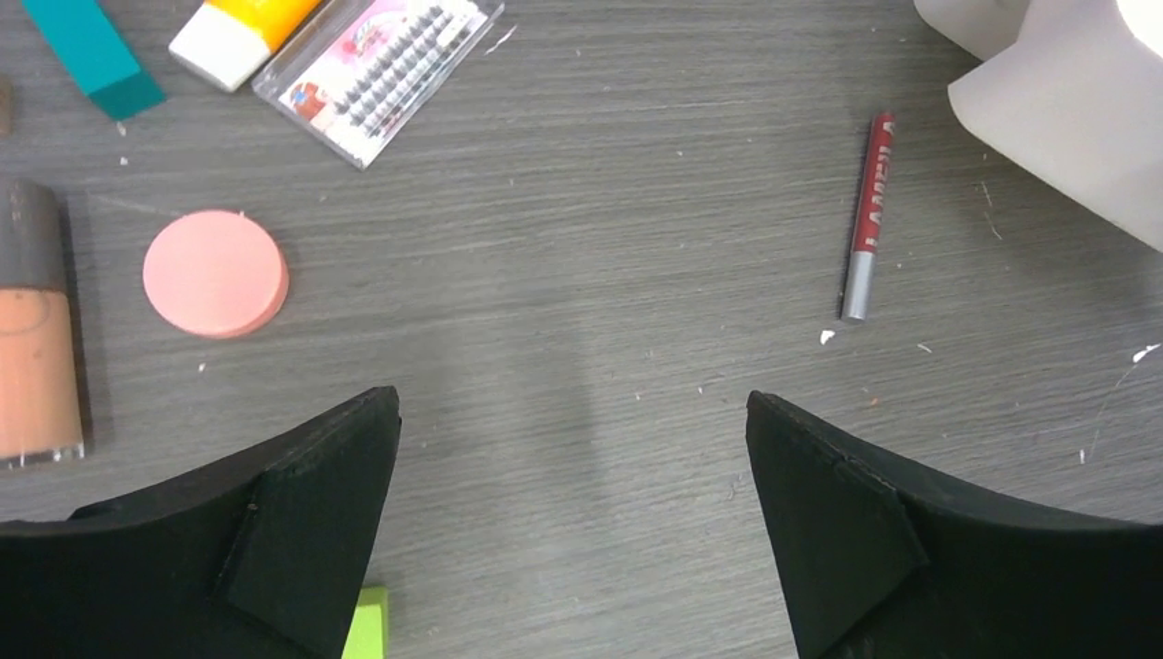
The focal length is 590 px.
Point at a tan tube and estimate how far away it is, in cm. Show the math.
Location: (34, 357)
Opposite edges: (42, 186), (42, 452)
Size in the image = 452 - 186 = 266 px
Real size: about 10.9 cm
Distance = focal length * real size / size in the image = 590 * 10.9 / 266 = 24.2 cm
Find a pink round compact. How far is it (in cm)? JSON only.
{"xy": [216, 272], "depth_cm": 25.5}
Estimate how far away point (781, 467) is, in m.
0.124
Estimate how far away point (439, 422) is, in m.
0.281
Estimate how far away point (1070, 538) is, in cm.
5.2
